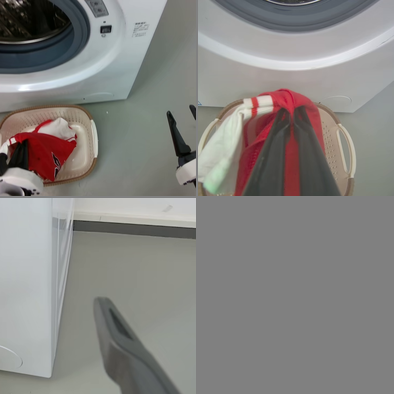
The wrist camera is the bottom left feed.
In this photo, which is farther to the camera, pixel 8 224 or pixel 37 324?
pixel 37 324

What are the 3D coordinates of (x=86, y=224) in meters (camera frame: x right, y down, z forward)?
(-0.045, -0.262, 0.949)

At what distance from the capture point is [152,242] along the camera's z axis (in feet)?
3.119

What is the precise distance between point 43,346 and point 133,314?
1.101 ft

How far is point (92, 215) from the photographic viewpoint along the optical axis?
91.8 centimetres

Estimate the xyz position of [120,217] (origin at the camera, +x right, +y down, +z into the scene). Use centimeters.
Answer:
(7.2, -27.0, 91.9)

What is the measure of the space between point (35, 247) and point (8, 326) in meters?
0.175

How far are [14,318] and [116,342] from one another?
326mm

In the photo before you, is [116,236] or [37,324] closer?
[37,324]

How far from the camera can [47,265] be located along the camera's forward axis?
30.9 centimetres

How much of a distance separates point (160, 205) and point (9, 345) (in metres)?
0.690

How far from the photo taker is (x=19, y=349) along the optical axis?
45.7cm

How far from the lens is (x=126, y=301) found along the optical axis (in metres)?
0.750

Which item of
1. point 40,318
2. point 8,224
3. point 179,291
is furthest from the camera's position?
point 179,291

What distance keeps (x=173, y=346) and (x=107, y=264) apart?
0.323 metres

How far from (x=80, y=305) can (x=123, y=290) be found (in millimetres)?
138

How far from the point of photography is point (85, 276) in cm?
80.2

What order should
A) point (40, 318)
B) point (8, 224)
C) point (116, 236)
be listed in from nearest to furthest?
point (8, 224) < point (40, 318) < point (116, 236)

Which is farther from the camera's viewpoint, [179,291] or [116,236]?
[116,236]

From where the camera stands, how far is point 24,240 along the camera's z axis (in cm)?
27.9

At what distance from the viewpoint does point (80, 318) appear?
689 millimetres

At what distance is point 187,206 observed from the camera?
896 millimetres

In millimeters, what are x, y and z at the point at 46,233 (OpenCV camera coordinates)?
(-55, -69, 274)
